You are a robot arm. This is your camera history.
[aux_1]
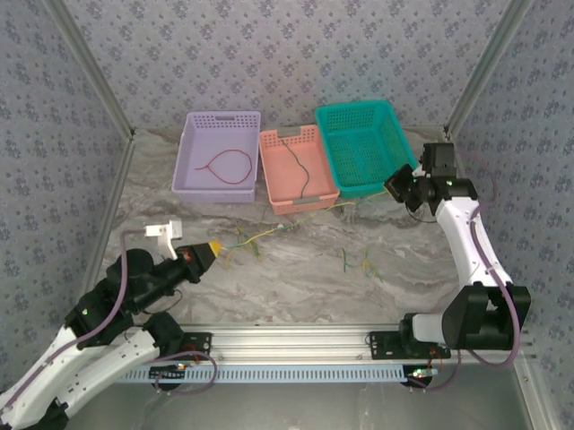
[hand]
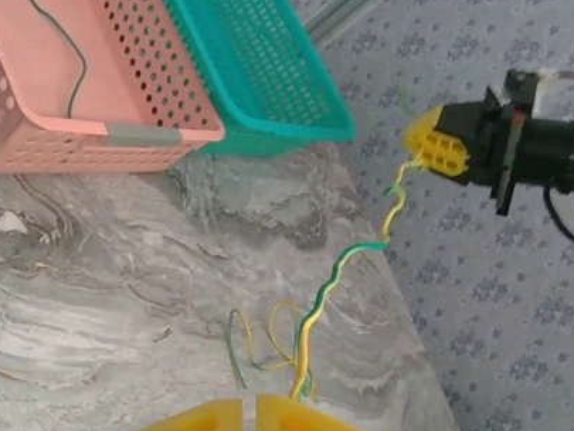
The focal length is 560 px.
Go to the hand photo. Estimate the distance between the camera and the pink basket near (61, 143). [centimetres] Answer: 38.7
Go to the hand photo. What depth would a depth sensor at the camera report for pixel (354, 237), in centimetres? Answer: 80.6
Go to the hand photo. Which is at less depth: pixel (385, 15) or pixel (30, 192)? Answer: pixel (30, 192)
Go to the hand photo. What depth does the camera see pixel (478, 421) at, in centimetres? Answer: 82.1
